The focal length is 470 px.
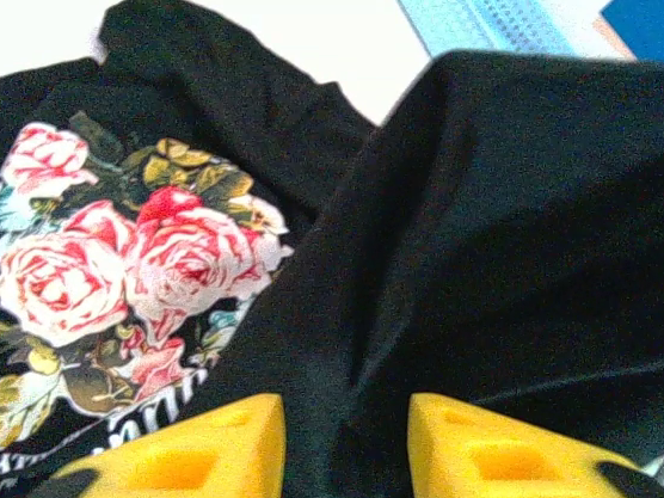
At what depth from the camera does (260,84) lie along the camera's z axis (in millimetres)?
419

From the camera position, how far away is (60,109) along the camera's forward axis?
11.38 inches

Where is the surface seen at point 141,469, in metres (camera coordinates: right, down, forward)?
(-0.027, 0.031, 0.066)

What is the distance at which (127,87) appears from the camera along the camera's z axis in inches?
12.91

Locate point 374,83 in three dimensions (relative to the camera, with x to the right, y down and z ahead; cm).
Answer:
(4.7, -18.4, 51.8)

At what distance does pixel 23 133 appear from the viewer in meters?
0.269

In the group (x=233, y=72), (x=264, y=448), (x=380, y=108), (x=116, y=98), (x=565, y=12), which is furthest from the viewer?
(x=565, y=12)

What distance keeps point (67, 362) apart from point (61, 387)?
1.2 centimetres

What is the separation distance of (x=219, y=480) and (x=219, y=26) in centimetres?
42.3

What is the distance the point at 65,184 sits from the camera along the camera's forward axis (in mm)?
258

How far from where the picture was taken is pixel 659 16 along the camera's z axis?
597 millimetres

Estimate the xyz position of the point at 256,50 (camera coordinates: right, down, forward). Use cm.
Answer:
(-7.1, -18.6, 43.7)

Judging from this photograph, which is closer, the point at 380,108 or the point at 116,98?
the point at 116,98

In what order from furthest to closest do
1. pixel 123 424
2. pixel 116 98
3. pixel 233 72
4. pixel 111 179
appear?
pixel 233 72 → pixel 116 98 → pixel 111 179 → pixel 123 424

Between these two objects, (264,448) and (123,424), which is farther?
(123,424)

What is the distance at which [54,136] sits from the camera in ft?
0.897

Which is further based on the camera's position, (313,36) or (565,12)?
(565,12)

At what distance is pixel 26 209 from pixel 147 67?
147 millimetres

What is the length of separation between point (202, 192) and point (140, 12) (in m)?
0.179

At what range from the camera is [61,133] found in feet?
0.910

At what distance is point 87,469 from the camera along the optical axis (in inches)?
2.54

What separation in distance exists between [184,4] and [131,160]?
0.184 metres

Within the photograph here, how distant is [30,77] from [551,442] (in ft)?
1.176
